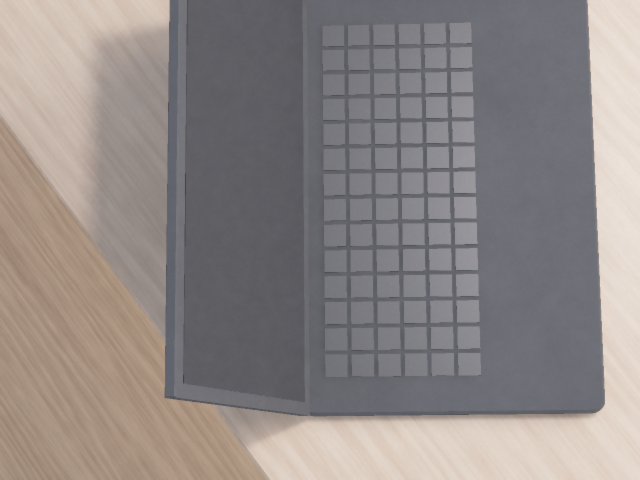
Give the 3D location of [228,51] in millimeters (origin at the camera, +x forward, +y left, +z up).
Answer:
(947, 61, 125)

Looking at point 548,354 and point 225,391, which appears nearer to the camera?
point 225,391

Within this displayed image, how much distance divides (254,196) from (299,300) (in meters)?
0.095

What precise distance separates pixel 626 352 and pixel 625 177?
5.09 inches

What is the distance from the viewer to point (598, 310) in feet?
3.362

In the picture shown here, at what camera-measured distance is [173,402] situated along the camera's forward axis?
1.891m

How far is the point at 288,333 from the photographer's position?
3.273ft

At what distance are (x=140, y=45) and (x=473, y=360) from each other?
0.347 metres

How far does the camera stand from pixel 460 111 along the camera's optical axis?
105.5 centimetres

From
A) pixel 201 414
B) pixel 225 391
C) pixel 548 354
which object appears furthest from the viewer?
pixel 201 414

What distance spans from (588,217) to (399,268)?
0.142m

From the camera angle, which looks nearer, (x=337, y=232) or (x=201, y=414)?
(x=337, y=232)

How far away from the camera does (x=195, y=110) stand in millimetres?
897

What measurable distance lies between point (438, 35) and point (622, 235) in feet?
0.659

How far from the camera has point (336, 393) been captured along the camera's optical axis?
1022 millimetres

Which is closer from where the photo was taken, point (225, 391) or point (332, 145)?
point (225, 391)

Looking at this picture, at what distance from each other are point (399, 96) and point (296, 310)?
0.180 metres

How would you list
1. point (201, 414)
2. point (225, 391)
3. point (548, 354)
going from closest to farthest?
point (225, 391) → point (548, 354) → point (201, 414)

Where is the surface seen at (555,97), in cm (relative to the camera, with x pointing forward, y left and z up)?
(105.5, -17.4, 10.5)

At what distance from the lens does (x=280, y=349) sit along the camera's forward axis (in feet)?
3.226

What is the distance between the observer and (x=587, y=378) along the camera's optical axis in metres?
1.016

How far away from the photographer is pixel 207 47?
36.19 inches

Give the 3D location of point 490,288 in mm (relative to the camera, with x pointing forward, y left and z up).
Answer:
(1031, -123, -35)
